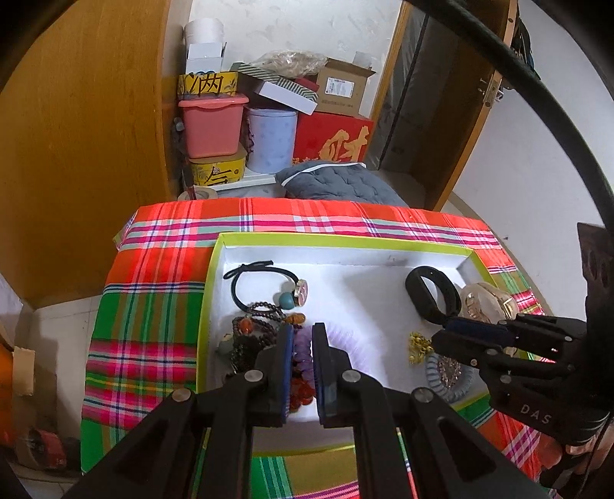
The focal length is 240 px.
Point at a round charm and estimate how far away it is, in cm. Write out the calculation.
Position in the image: (301, 286)
Opposite edges: (299, 306), (302, 279)
Size in pixels = √((302 − 299)² + (306 − 279)²) = 27 px
Real size ≈ 2.0 cm
Distance = focal length × real size / size in pixels = 240 × 2.0 / 27 = 17.8 cm
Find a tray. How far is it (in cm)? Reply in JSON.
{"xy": [355, 276], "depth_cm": 20.8}
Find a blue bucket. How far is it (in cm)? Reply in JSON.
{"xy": [271, 127], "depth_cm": 72.0}
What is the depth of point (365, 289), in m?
0.201
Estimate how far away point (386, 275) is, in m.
0.216
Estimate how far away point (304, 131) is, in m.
0.844
